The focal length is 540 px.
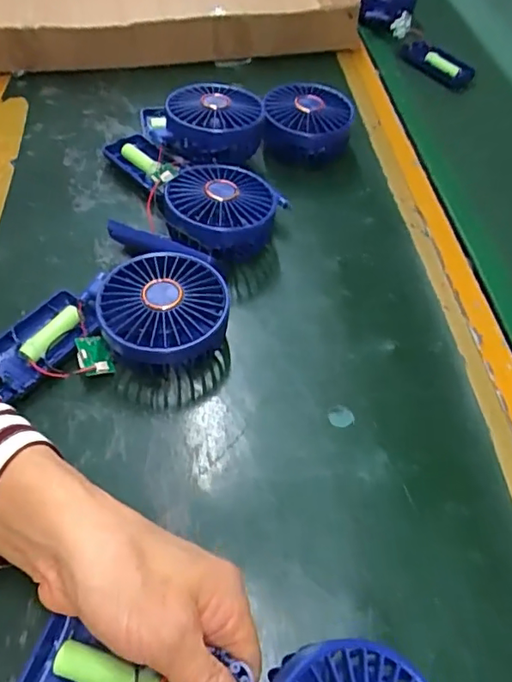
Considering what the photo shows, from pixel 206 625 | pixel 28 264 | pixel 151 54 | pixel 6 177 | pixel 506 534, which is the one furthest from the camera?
pixel 151 54

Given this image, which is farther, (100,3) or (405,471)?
(100,3)

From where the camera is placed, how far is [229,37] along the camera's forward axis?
62.0 cm

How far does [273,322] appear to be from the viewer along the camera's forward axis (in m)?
0.415

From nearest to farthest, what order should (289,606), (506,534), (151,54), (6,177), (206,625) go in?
(206,625)
(289,606)
(506,534)
(6,177)
(151,54)

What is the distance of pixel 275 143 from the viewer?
51.2 cm

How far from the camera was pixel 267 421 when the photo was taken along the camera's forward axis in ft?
1.166

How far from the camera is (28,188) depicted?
48.9 cm

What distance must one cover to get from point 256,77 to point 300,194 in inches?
8.56

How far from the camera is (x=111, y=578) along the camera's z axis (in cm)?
20.1

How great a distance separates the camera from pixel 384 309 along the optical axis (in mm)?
416

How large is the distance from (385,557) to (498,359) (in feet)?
0.577

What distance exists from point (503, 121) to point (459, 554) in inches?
23.68

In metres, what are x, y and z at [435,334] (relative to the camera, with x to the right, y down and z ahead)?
(0.135, -0.005, 0.401)

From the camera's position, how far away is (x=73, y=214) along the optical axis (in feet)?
1.529

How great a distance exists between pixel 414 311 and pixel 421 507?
15.5 cm

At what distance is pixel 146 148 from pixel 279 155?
0.129 meters

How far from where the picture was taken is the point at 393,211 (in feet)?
1.619

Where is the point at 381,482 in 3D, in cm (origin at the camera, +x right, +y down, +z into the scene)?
(7.8, 8.8, 33.2)

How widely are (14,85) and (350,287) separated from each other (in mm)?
444

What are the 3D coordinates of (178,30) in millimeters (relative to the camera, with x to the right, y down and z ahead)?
(-88, -350, 603)

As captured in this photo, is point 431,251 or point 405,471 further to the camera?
point 431,251
